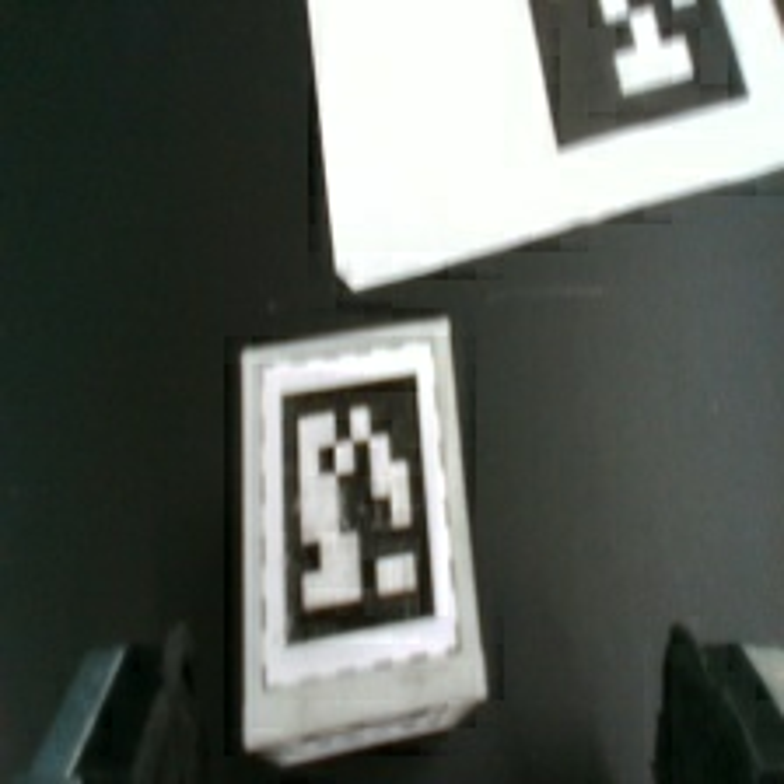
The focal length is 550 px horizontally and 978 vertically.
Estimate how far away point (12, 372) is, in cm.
10.9
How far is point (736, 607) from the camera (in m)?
0.105
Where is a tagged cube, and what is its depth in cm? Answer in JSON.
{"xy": [362, 628], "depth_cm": 7.2}
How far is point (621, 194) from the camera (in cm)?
12.5
